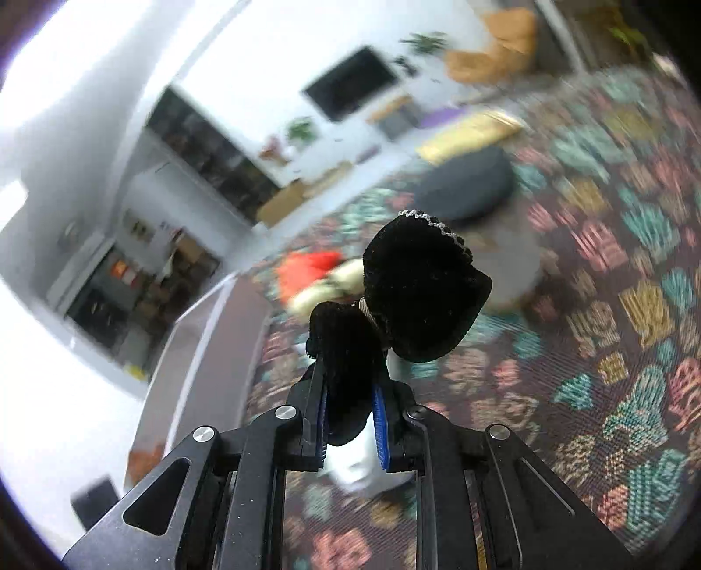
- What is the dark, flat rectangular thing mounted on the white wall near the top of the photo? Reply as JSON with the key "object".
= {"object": "television"}
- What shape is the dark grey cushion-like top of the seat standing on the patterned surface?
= Round, like a thick disc
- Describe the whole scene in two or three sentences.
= A gripper holds a black velvety bow with a sparkly trim above a dark surface covered in colourful woven patterns. Behind it is a bright, blurry, tilted room with white walls, a wall-mounted screen, green plants and a tan chair. Some other items, including something orange-red, sit out of focus beyond the bow.
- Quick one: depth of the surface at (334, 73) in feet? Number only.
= 7.2
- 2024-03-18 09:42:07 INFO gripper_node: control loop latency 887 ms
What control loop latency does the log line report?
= 887 ms
